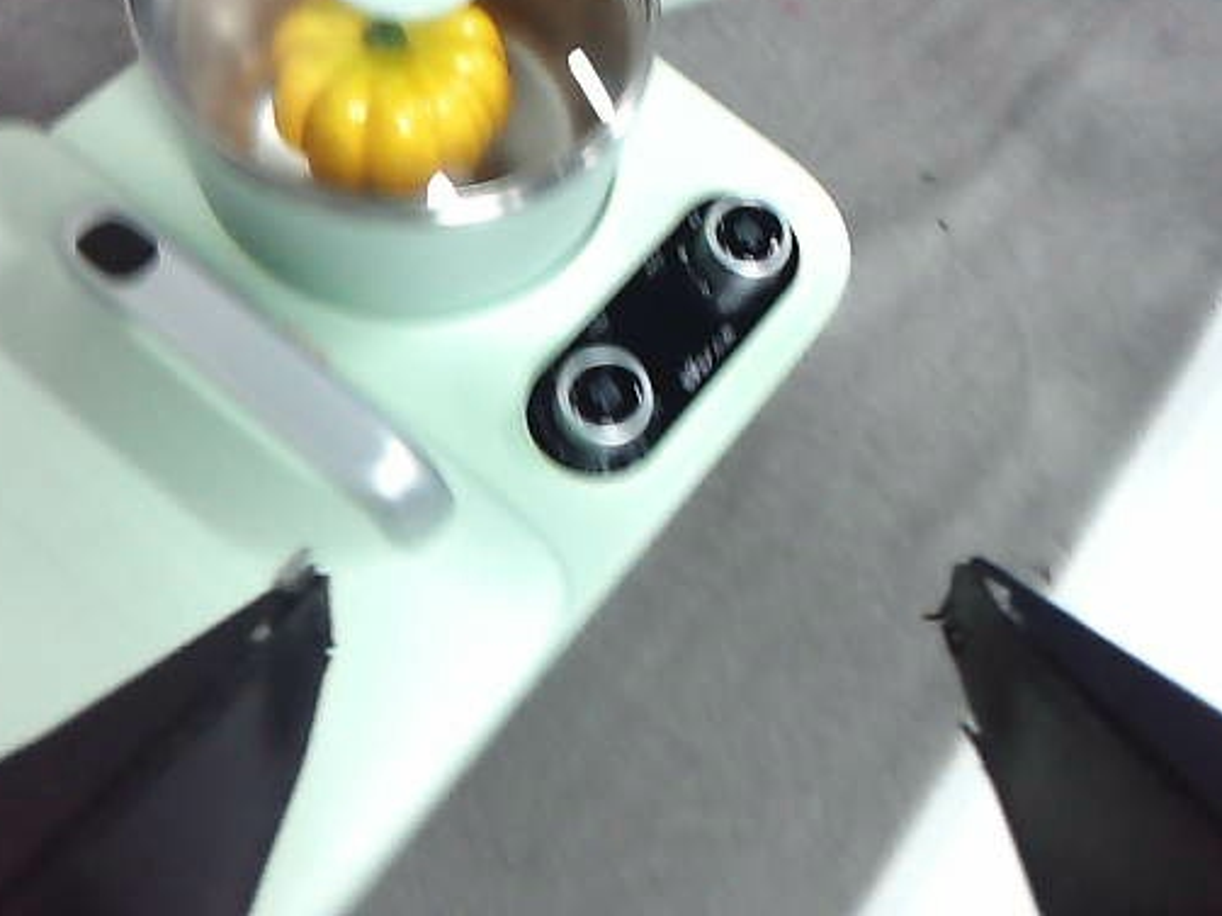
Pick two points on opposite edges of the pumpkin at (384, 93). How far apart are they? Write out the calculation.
Actual size ~ 7.5 cm
Endpoints: (275, 78), (506, 110)
Size in the image = sqrt((506 - 275)**2 + (110 - 78)**2) = 233 px
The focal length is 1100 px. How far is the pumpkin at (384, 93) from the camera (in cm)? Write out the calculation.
Distance = focal length * actual size / size in the image = 1100 * 7.5 / 233 = 35.4 cm
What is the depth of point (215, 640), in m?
0.10
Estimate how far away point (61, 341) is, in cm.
33.7
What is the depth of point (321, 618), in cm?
12.2
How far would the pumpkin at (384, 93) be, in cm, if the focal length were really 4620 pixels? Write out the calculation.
Distance = focal length * actual size / size in the image = 4620 * 7.5 / 233 = 148.7 cm
